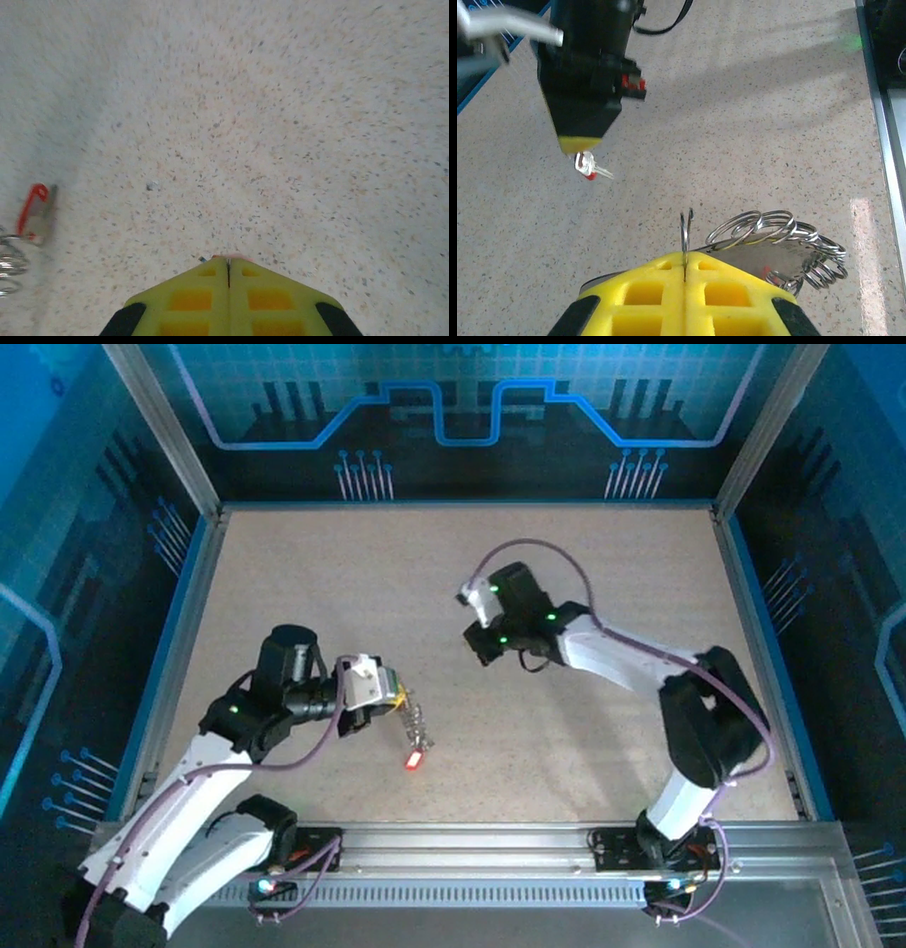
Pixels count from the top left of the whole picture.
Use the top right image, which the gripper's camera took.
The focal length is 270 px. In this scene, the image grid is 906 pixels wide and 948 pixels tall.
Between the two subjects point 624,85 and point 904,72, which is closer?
point 624,85

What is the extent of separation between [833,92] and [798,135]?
0.290ft

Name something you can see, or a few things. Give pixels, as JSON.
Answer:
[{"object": "keyring", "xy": [776, 234]}]

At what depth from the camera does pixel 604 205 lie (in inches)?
13.49

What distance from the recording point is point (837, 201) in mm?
283

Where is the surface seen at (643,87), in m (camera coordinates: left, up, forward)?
(0.029, 0.060, 0.204)

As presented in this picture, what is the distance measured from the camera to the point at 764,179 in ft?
1.035

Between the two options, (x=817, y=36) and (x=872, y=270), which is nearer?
(x=872, y=270)

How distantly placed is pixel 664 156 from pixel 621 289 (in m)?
0.301

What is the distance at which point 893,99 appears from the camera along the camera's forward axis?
0.335 meters

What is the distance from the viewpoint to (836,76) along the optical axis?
37.5 cm

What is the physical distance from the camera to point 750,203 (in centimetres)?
30.3

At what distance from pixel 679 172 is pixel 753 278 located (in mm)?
275

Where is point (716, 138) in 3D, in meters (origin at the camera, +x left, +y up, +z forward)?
(-0.046, 0.038, 0.362)

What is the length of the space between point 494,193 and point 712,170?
31.8cm

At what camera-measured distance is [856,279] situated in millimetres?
242

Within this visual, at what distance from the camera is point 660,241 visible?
301 millimetres

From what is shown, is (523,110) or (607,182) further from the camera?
(523,110)
